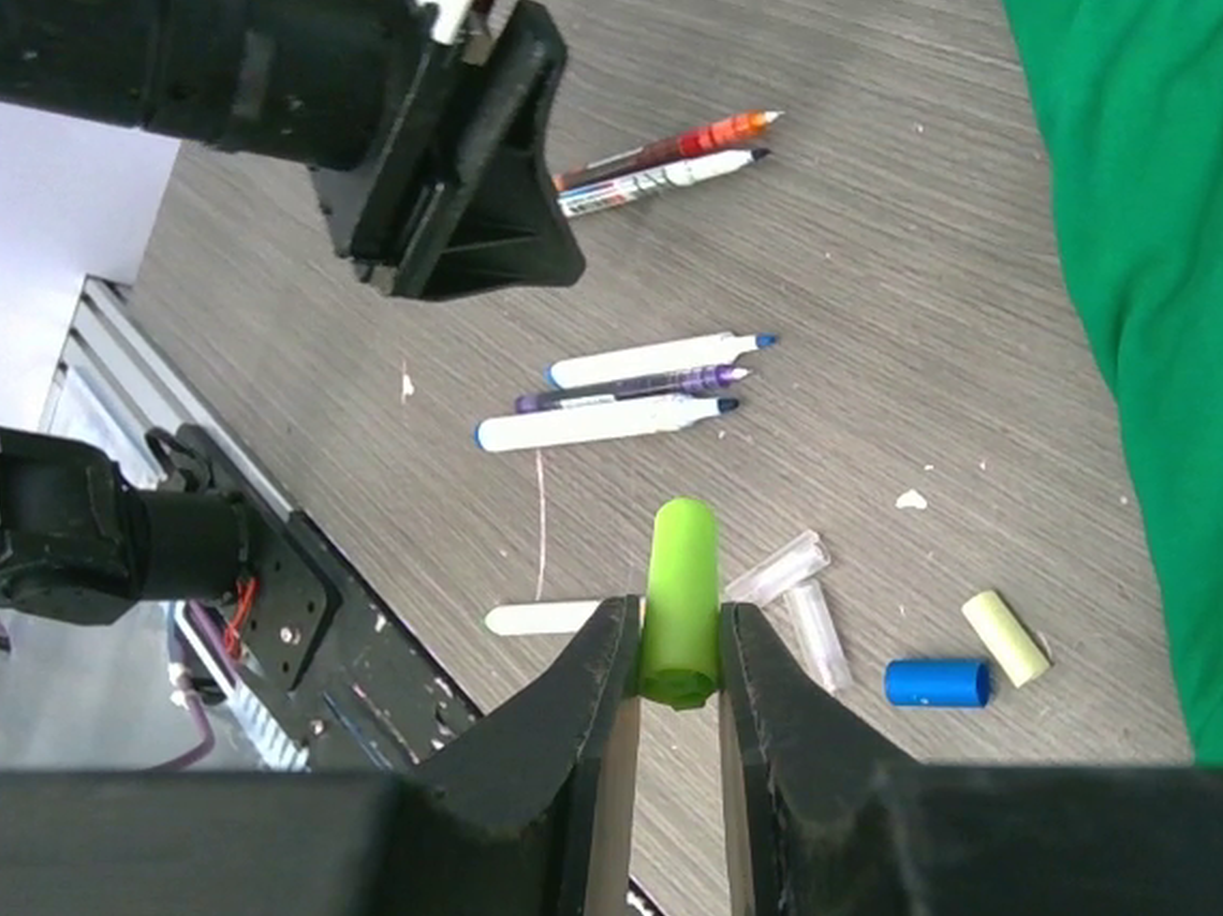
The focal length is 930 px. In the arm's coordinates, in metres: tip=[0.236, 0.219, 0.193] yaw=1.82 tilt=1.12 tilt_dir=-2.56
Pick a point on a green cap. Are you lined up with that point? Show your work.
Green cap: pixel (676, 681)
Spot straight below the gripper: (992, 631)
Error right in the image ≈ 0.008 m (measured parallel to the ground, though from here the point appears left of the landing spot)
Error up in the image ≈ -0.008 m
Image right, in the arm's axes = (cos(yaw), sin(yaw)) = (cos(1.82), sin(1.82)) = (-0.247, 0.969)
Image up, in the arm's axes = (-sin(yaw), cos(yaw)) = (-0.969, -0.247)
Move = error right × image right + error up × image up = 0.008 × (-0.247, 0.969) + (-0.008) × (-0.969, -0.247) = (0.006, 0.010) m
Target = tip + move = (0.236, 0.219) + (0.006, 0.010) = (0.242, 0.229) m
Distance to move = √(0.006² + 0.010²) = 0.012 m
Lined up (within 0.02 m)? 0.012 < 0.02, so yes
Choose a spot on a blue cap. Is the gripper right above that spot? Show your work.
Blue cap: pixel (923, 683)
Spot straight below the gripper: (992, 631)
Error right in the image ≈ -0.022 m
Error up in the image ≈ -0.016 m
Image right, in the arm's axes = (cos(yaw), sin(yaw)) = (cos(1.82), sin(1.82)) = (-0.247, 0.969)
Image up, in the arm's axes = (-sin(yaw), cos(yaw)) = (-0.969, -0.247)
Move = error right × image right + error up × image up = -0.022 × (-0.247, 0.969) + (-0.016) × (-0.969, -0.247) = (0.021, -0.017) m
Target = tip + move = (0.236, 0.219) + (0.021, -0.017) = (0.257, 0.202) m
Distance to move = √(0.021² + (-0.017)²) = 0.027 m
Lined up (within 0.02 m)? 0.027 ≥ 0.02, so no
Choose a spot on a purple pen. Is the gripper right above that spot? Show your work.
Purple pen: pixel (696, 380)
Spot straight below the gripper: (992, 631)
Error right in the image ≈ -0.109 m
Error up in the image ≈ 0.098 m
Image right, in the arm's axes = (cos(yaw), sin(yaw)) = (cos(1.82), sin(1.82)) = (-0.247, 0.969)
Image up, in the arm's axes = (-sin(yaw), cos(yaw)) = (-0.969, -0.247)
Move = error right × image right + error up × image up = -0.109 × (-0.247, 0.969) + 0.098 × (-0.969, -0.247) = (-0.068, -0.130) m
Target = tip + move = (0.236, 0.219) + (-0.068, -0.130) = (0.168, 0.089) m
Distance to move = √((-0.068)² + (-0.130)²) = 0.147 m
Lined up (within 0.02 m)? 0.147 ≥ 0.02, so no
